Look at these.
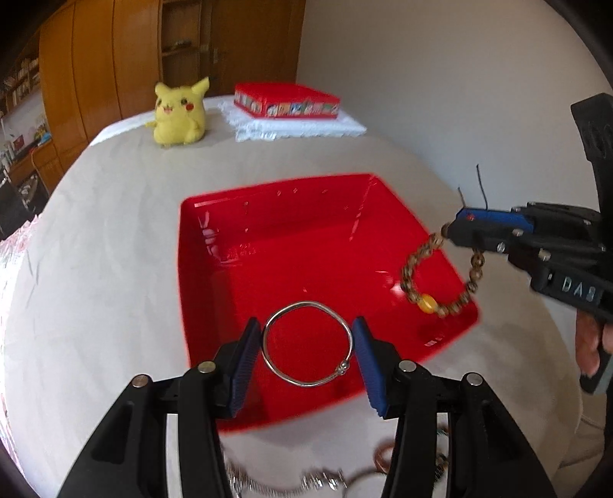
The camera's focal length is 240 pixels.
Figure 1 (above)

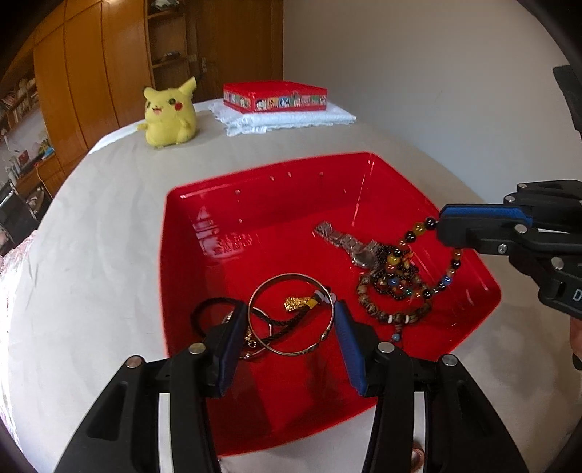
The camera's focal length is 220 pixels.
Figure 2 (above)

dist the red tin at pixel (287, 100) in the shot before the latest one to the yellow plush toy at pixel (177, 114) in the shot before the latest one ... 26.3cm
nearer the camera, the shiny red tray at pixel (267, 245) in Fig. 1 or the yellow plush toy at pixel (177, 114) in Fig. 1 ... the shiny red tray
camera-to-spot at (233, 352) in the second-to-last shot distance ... 8.8cm
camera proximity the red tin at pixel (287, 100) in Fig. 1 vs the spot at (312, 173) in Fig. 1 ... the spot at (312, 173) in Fig. 1
